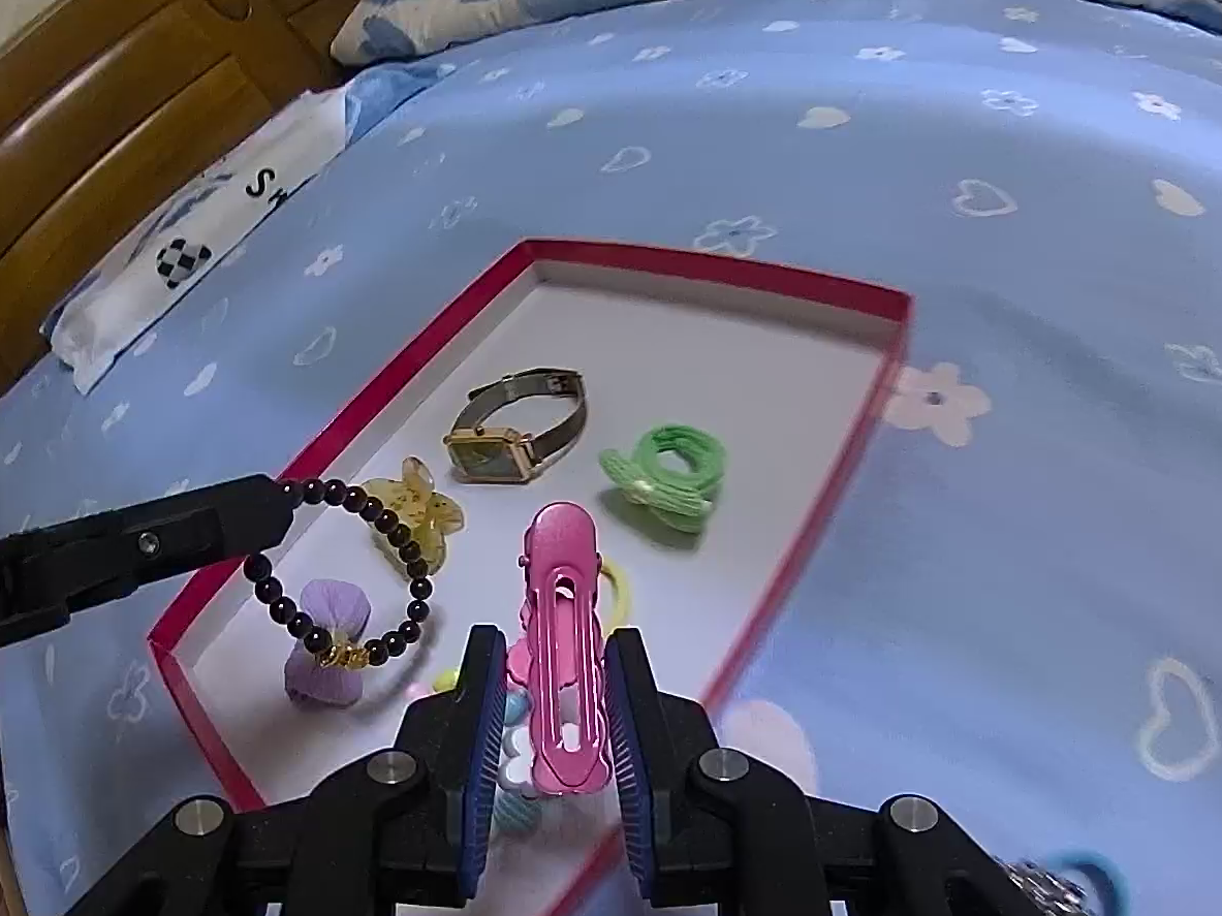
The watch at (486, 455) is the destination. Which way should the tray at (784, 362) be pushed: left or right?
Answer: Left
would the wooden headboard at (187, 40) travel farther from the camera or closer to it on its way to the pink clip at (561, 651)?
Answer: Closer
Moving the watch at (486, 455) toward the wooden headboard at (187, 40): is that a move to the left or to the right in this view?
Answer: Left
